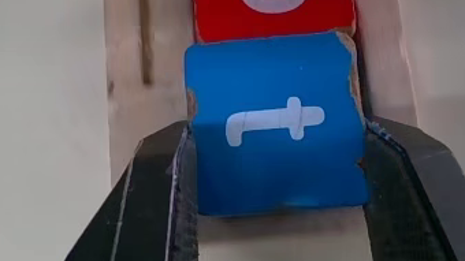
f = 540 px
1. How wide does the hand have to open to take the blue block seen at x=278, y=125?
29 millimeters
